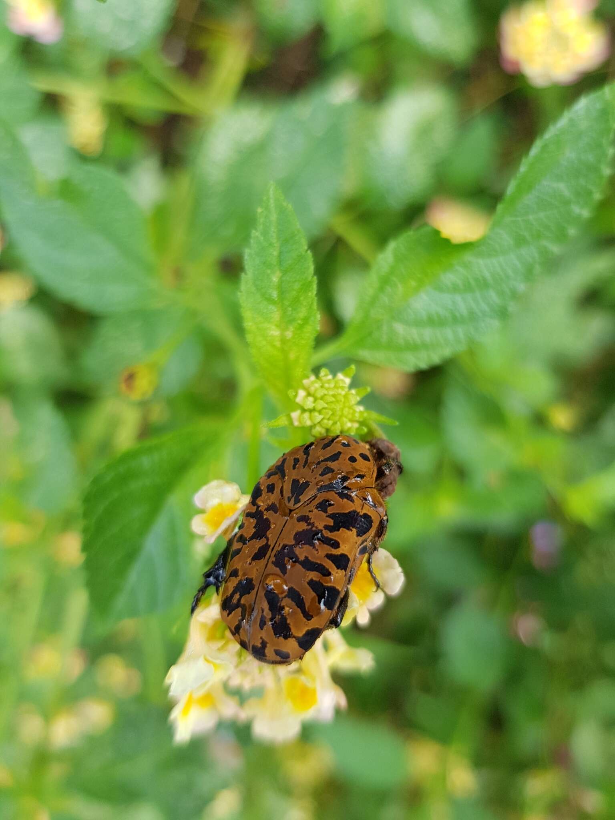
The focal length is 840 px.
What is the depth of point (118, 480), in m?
0.08
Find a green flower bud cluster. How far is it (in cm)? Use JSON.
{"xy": [330, 404], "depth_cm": 7.6}
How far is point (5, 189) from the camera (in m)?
0.10
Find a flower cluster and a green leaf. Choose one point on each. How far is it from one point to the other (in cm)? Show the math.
Flower cluster: pixel (252, 680), depth: about 7.6 cm
Green leaf: pixel (280, 297), depth: about 7.6 cm
Difference in the image plane: about 3.5 cm
Depth difference = 7.6 - 7.6 = 0.0 cm
Total distance = sqrt(difference in the image plane^2 + depth difference^2) = sqrt(3.5^2 + 0.0^2) = 3.5 cm
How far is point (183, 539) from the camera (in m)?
0.09
